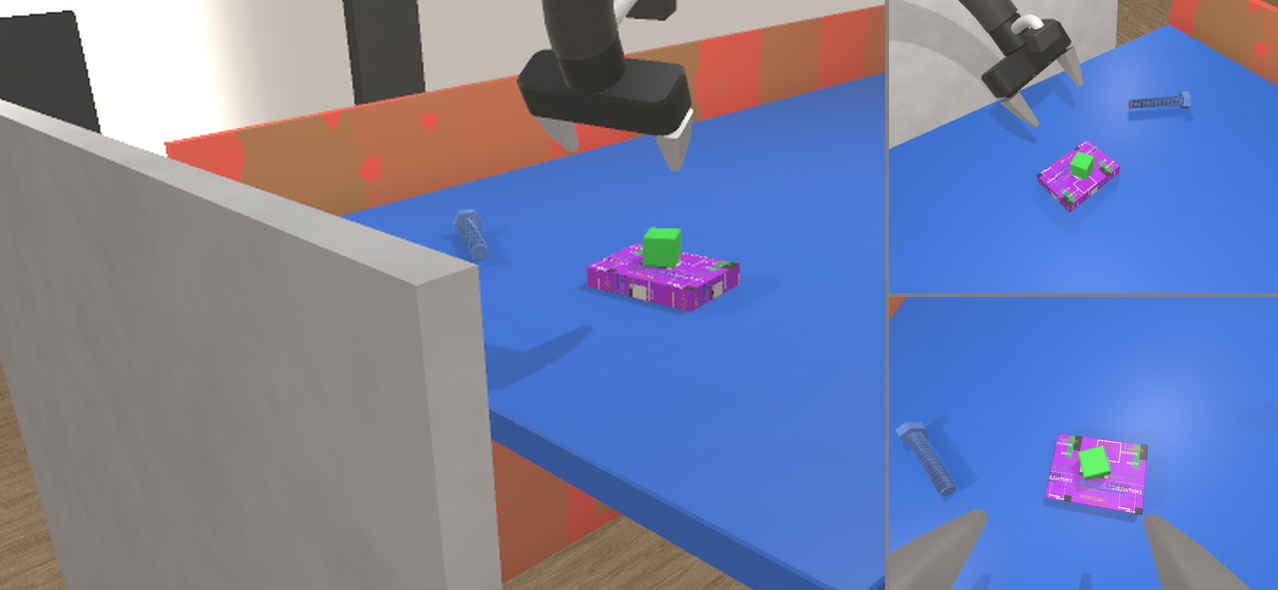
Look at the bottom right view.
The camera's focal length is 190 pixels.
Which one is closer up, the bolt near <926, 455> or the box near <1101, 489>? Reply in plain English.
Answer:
Comparing the bolt near <926, 455> with the box near <1101, 489>, the nearer to the camera is the box.
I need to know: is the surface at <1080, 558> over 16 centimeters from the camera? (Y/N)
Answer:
Y.
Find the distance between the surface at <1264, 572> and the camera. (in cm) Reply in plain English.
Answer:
Seen from the camera, the surface at <1264, 572> lies at a depth of 20.7 centimeters.
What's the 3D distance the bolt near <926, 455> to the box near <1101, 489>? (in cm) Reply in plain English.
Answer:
The distance from the bolt near <926, 455> to the box near <1101, 489> is 24.9 centimeters.
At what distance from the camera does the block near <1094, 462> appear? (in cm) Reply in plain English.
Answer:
Along the camera's viewing axis, the block near <1094, 462> is 20.7 centimeters out.
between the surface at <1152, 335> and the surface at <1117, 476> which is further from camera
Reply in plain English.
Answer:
Of the surface at <1152, 335> and the surface at <1117, 476>, the one with the larger depth is the surface at <1152, 335>.
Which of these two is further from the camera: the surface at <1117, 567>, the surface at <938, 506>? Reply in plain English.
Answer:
Out of the surface at <1117, 567> and the surface at <938, 506>, the one further from the camera is the surface at <938, 506>.
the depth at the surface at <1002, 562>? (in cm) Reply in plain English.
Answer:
The camera sees the surface at <1002, 562> at a depth of 23.5 centimeters.
